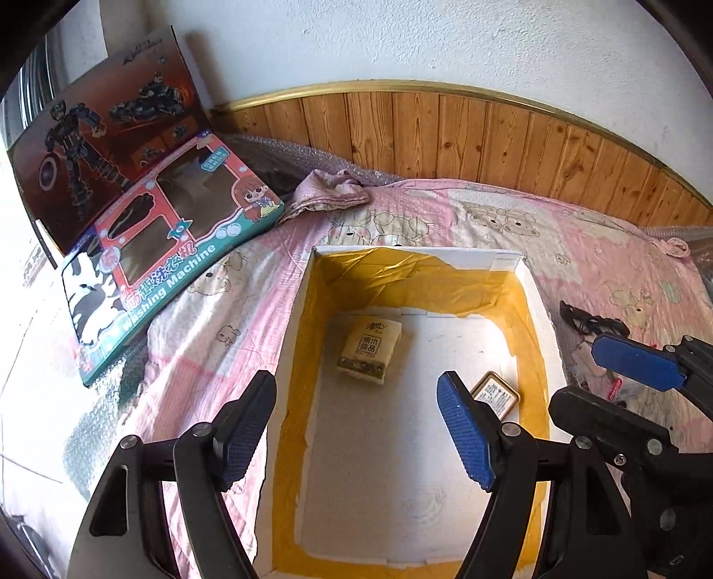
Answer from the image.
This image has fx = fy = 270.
Input: Which one's nearer, the spot at pixel column 268, row 185 or the tan tissue pack?
Output: tan tissue pack
Input: Where in the image do you see the white cardboard box, and how far from the camera (in cm)?
Output: column 533, row 295, 22.3 cm
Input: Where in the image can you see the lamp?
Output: not in frame
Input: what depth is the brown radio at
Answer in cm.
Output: not in frame
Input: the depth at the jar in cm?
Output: not found
Input: Which of the spot at pixel column 531, row 218 and the small gold-rimmed tin is the camera farther from?
Output: spot at pixel column 531, row 218
